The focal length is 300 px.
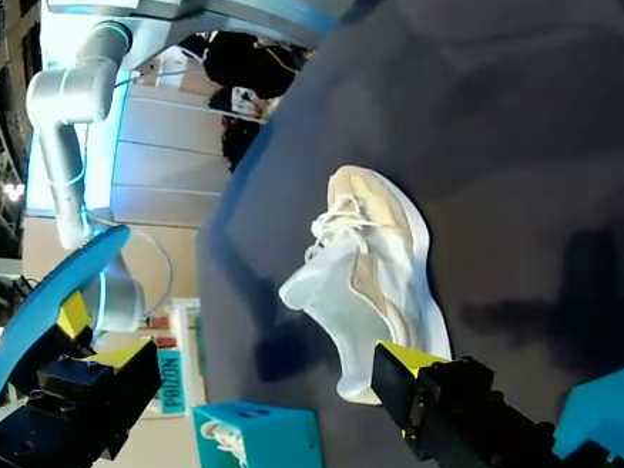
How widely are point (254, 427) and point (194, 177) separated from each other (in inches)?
97.54

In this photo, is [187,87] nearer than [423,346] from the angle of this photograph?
No

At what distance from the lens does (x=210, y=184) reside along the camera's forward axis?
259.4 cm

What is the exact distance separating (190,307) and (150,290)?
19.45 inches

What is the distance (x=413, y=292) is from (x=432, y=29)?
33.5 centimetres

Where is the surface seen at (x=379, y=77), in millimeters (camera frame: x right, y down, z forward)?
(107, -229, 397)

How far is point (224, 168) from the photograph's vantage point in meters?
2.747

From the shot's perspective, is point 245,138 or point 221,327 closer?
point 221,327

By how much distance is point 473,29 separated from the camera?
0.857 ft

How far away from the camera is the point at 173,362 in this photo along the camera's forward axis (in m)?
1.552

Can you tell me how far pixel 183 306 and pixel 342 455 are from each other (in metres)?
1.589

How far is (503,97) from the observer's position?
0.247 m

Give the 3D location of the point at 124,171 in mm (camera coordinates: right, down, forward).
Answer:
(-1552, -534, 2134)

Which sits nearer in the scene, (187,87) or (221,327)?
(221,327)

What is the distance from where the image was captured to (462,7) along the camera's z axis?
267 millimetres

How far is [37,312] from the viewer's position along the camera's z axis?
0.125m

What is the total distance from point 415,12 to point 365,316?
16.50 inches

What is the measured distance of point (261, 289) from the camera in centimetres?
65.9

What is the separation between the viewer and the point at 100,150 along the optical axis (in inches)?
62.35

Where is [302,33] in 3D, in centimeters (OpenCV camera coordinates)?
(-0.6, -60.9, 77.2)

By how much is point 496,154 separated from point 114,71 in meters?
0.659

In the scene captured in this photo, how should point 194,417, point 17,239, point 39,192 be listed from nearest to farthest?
point 194,417, point 39,192, point 17,239

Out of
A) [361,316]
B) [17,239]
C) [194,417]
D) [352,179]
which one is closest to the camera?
[361,316]
